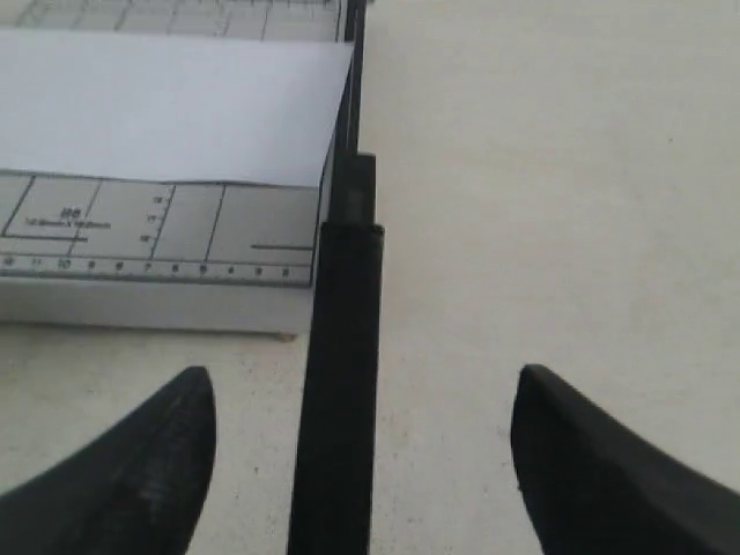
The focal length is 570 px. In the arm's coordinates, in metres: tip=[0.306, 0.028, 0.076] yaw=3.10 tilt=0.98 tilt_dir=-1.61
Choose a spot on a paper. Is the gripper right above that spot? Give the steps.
Paper: at (98, 104)
Spot straight below the gripper: (361, 507)
Offset right in the picture: about -0.124 m
Offset up in the picture: about 0.167 m
Picture right, in the arm's axes = (cos(yaw), sin(yaw)) = (cos(3.10), sin(3.10)) = (-0.999, 0.042)
Picture up, in the arm's axes = (-sin(yaw), cos(yaw)) = (-0.042, -0.999)
Move = offset right * picture right + offset up * picture up = -0.124 * (-0.999, 0.042) + 0.167 * (-0.042, -0.999) = (0.117, -0.172) m
Target = tip + move = (0.306, 0.028) + (0.117, -0.172) = (0.423, -0.144) m
Distance to move = sqrt(0.117^2 + (-0.172)^2) = 0.208 m
Lined up (within 0.02 m)? 0.208 >= 0.02, so no
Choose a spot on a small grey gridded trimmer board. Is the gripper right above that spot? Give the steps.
Small grey gridded trimmer board: at (98, 251)
Spot straight below the gripper: (361, 507)
Offset right in the picture: about -0.099 m
Offset up in the picture: about 0.081 m
Picture right, in the arm's axes = (cos(yaw), sin(yaw)) = (cos(3.10), sin(3.10)) = (-0.999, 0.042)
Picture up, in the arm's axes = (-sin(yaw), cos(yaw)) = (-0.042, -0.999)
Move = offset right * picture right + offset up * picture up = -0.099 * (-0.999, 0.042) + 0.081 * (-0.042, -0.999) = (0.095, -0.085) m
Target = tip + move = (0.306, 0.028) + (0.095, -0.085) = (0.401, -0.057) m
Distance to move = sqrt(0.095^2 + (-0.085)^2) = 0.127 m
Lined up (within 0.02 m)? 0.127 >= 0.02, so no
